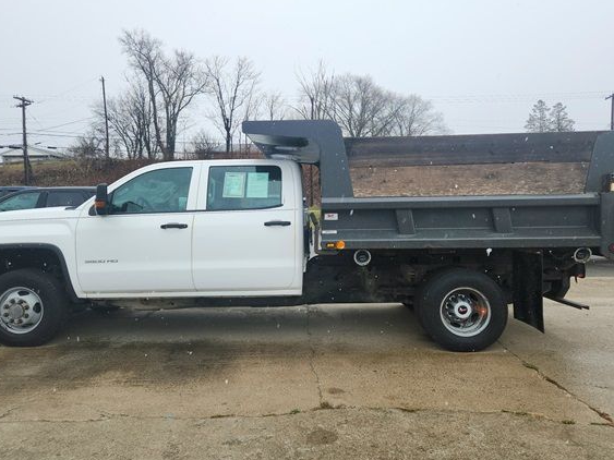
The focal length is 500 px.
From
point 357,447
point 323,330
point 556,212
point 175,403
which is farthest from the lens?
point 323,330

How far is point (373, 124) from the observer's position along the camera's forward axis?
5873 centimetres

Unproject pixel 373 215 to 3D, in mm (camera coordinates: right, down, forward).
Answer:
(653, -146, 4905)

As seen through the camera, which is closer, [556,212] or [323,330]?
[556,212]

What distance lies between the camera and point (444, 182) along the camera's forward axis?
4982mm

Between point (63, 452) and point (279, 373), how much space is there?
6.24 feet

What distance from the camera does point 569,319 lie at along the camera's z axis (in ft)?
21.3

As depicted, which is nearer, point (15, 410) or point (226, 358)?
point (15, 410)

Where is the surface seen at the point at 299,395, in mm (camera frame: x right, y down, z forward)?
(-63, 1337, 4059)

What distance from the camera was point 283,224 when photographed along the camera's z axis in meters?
5.09

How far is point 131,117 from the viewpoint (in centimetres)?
5353

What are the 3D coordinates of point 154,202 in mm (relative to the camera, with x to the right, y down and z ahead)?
(-1604, -293, 5207)

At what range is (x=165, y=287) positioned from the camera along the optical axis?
5.15m

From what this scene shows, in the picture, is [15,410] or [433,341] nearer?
[15,410]

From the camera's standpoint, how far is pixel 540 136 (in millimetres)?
4911

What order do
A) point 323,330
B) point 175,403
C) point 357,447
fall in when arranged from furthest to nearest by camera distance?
point 323,330 > point 175,403 > point 357,447

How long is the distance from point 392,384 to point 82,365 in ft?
9.55

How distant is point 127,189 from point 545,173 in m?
4.28

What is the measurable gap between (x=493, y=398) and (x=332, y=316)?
9.38ft

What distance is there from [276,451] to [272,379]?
1.22 meters

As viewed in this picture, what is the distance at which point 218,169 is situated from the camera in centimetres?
528

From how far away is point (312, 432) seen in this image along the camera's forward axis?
343 centimetres

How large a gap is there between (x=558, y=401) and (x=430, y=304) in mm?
1475
